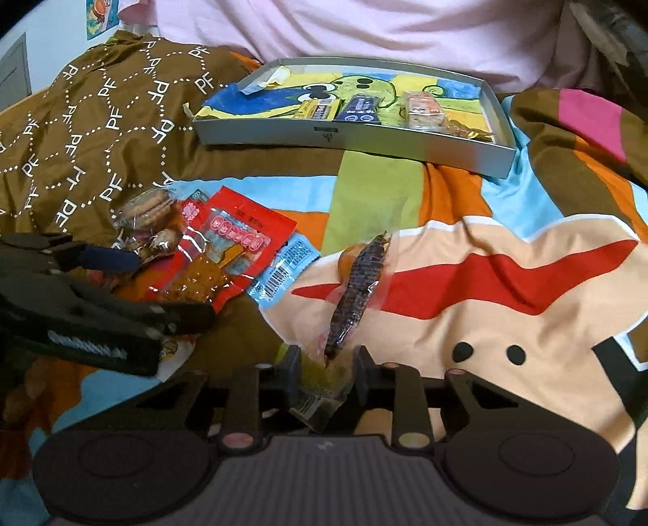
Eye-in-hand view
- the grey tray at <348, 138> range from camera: 26.3 centimeters
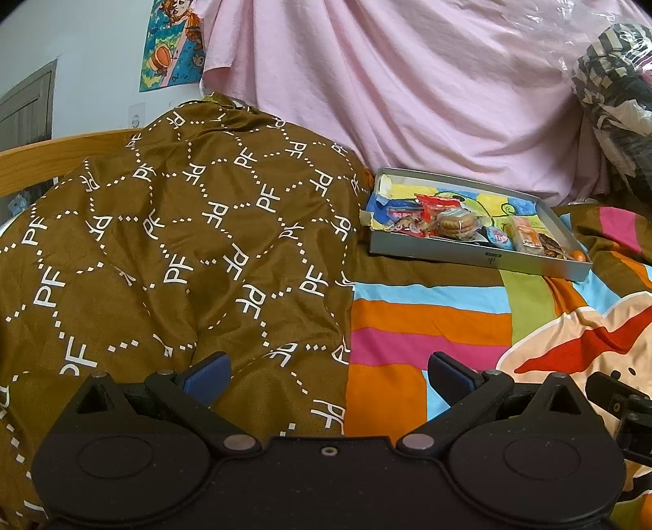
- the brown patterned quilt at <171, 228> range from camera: 28.9 centimeters
